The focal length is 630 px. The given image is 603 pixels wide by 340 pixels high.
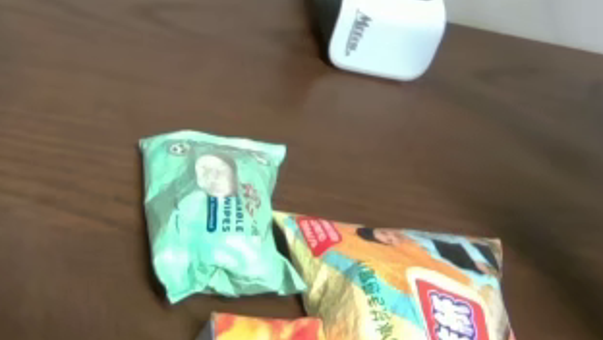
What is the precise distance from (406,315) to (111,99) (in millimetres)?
226

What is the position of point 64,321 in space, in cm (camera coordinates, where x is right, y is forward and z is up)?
(-10.0, 25.1, -6.4)

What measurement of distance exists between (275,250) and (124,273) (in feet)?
0.239

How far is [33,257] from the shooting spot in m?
0.269

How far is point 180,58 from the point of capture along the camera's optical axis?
446mm

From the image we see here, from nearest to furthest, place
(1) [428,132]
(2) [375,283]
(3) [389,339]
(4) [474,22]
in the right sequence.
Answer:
(3) [389,339] < (2) [375,283] < (1) [428,132] < (4) [474,22]

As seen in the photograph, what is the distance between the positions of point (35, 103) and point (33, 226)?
10.0cm

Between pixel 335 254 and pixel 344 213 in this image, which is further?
pixel 344 213

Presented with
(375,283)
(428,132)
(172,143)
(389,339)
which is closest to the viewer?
(389,339)

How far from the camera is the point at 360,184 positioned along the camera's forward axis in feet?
1.337

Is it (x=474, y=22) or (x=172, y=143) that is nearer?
(x=172, y=143)

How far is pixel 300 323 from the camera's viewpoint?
264mm

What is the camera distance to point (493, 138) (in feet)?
1.714

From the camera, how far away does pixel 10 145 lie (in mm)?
317

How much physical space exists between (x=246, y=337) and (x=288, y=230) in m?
0.083

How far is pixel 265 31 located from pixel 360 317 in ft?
1.056

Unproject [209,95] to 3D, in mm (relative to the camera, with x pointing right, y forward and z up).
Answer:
(-63, 424, 50)

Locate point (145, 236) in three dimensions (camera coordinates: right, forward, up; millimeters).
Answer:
(-78, 306, -33)

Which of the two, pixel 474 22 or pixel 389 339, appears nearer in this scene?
pixel 389 339

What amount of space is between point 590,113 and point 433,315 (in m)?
0.434

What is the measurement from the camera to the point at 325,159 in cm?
41.5

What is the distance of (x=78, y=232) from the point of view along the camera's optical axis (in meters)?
0.291

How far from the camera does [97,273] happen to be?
277mm
